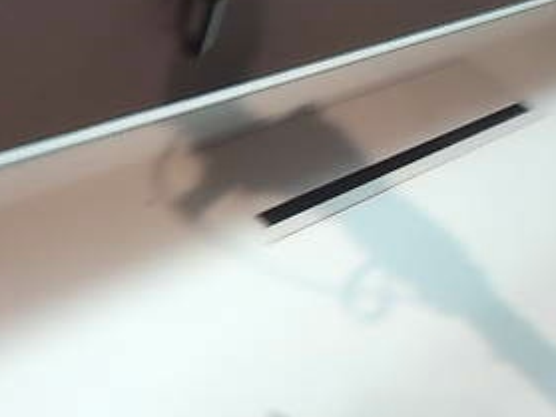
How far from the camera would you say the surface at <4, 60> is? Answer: 55.7 centimeters or so.
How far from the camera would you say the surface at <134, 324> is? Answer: 55.6 centimeters or so.
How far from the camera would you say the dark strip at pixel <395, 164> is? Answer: 75.3 centimeters or so.
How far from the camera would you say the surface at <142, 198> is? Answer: 64.3 centimeters or so.
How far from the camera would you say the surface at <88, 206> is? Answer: 62.3 centimeters or so.
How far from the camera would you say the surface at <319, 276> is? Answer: 62.7 centimeters or so.
